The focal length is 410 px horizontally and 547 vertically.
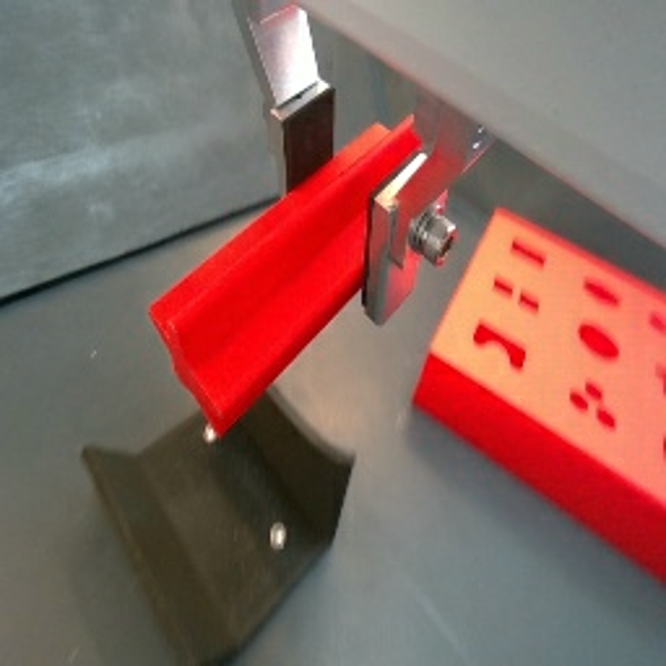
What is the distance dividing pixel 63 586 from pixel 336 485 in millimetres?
162

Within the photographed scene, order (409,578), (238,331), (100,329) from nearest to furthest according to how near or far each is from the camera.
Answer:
(238,331) → (409,578) → (100,329)

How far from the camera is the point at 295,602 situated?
24.4cm

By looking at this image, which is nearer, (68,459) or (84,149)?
(68,459)

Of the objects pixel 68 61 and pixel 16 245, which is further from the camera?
pixel 68 61

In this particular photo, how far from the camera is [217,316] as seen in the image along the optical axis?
4.32 inches

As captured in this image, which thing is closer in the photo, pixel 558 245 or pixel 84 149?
pixel 84 149

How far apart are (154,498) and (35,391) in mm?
123

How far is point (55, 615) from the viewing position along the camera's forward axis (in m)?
0.221

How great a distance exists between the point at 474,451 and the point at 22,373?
0.356 meters

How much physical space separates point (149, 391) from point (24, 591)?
0.120 m

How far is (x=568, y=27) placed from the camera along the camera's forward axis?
50 mm

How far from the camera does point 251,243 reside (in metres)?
0.115

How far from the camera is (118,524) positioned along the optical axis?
217mm

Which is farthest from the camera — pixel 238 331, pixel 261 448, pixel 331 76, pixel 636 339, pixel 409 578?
pixel 331 76

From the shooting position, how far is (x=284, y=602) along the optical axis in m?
0.243

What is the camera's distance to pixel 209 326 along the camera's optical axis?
109 mm

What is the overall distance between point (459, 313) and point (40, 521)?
1.059ft

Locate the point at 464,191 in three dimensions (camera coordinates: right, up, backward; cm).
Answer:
(19.7, 15.1, -57.5)

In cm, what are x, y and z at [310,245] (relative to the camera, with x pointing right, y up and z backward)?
(-0.5, 2.1, -12.9)

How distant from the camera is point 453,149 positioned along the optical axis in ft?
0.338

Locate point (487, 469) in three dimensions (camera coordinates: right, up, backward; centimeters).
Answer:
(13.0, -8.2, -32.3)

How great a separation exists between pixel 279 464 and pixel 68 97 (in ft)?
1.076
